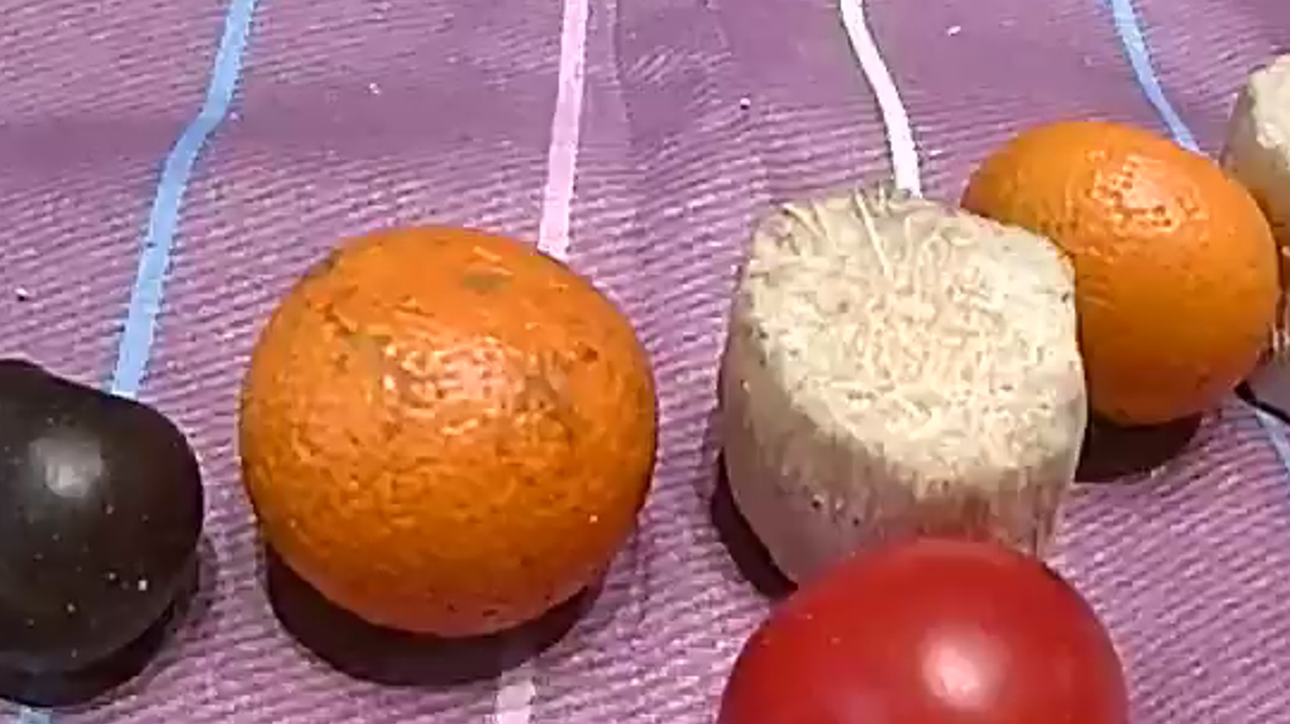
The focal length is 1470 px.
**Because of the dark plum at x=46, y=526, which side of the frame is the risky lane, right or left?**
left

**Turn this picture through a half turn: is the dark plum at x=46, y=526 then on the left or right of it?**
right

